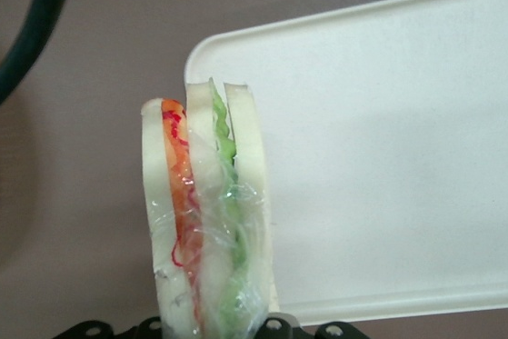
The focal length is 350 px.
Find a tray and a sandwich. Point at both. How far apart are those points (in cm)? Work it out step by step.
Tray: pixel (395, 162), depth ≈ 30.1 cm
Sandwich: pixel (204, 234), depth ≈ 13.6 cm
Difference across the image ≈ 14.7 cm
Depth difference = 30.1 − 13.6 = 16.5 cm
Total distance = √(difference across the image² + depth difference²) = √(14.7² + 16.5²) = 22.1 cm
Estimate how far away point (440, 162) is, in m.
0.297
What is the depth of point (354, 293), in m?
0.328
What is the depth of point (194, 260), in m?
0.131
